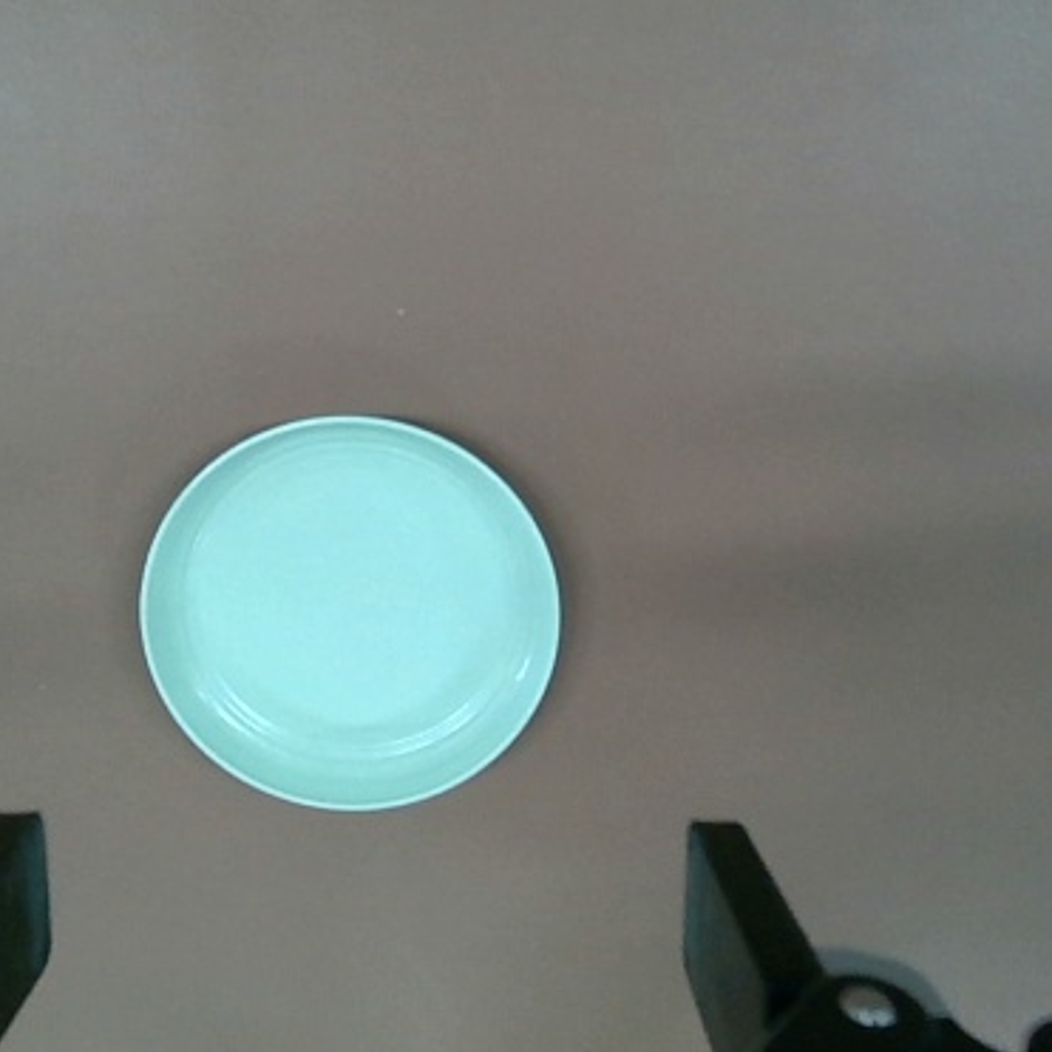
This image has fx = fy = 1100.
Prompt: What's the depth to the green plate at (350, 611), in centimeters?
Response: 53.9 centimeters.

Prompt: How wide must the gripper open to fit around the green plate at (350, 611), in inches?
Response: 7.9 inches.

